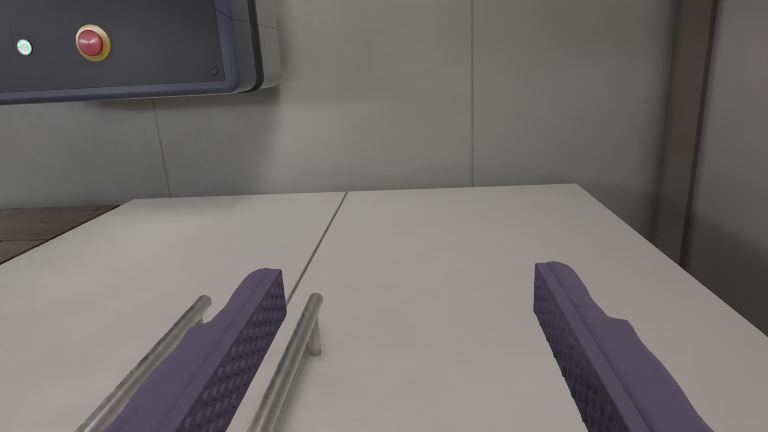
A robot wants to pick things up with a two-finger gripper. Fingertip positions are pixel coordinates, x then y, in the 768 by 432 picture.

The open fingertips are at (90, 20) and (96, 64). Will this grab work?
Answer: Yes

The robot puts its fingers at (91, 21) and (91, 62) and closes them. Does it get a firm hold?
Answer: Yes

